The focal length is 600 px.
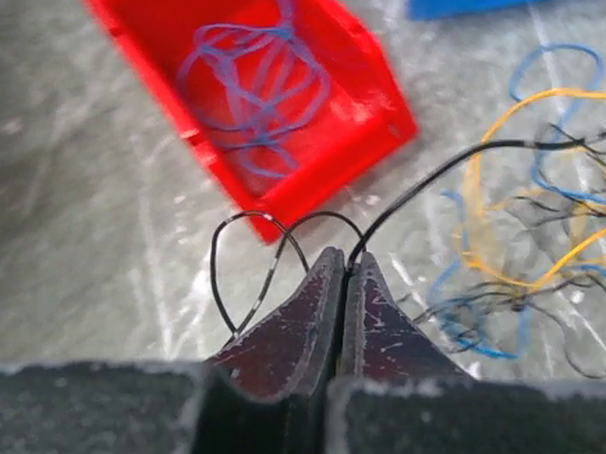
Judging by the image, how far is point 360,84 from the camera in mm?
383

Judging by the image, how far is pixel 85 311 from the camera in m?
0.396

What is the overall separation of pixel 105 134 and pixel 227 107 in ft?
0.284

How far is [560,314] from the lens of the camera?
0.356 meters

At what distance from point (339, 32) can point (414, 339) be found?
295 millimetres

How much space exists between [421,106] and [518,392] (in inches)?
15.46

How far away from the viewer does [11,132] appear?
1.446ft

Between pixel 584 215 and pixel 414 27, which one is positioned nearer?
pixel 584 215

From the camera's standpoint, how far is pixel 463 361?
356 millimetres

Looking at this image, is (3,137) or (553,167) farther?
(3,137)

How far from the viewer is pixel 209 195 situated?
40.9 cm

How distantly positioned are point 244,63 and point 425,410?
422 mm

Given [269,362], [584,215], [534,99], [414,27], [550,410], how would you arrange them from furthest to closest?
[414,27] → [534,99] → [584,215] → [269,362] → [550,410]

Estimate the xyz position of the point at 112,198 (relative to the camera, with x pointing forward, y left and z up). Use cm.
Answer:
(41.7, 12.5, 2.0)

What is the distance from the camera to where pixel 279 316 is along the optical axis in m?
0.102

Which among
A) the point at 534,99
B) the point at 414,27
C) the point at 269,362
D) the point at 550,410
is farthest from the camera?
the point at 414,27

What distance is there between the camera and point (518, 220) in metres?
0.376

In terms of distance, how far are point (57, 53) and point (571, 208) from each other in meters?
0.381

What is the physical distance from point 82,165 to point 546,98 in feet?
1.058

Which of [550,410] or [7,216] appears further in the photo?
[7,216]

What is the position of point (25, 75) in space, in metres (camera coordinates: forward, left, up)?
(0.454, 0.198, 0.110)

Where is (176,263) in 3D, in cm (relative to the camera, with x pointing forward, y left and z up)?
(39.8, 7.9, -2.3)

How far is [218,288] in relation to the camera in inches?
15.32
